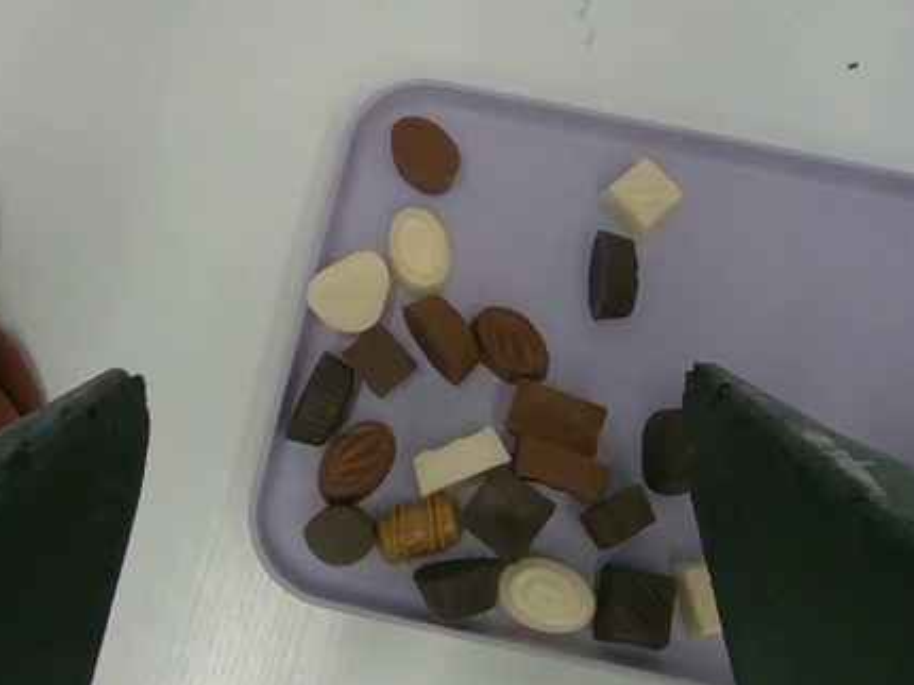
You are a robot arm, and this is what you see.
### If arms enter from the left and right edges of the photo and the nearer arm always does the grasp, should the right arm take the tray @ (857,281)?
Yes

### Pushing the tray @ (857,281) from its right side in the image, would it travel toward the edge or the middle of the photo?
The middle

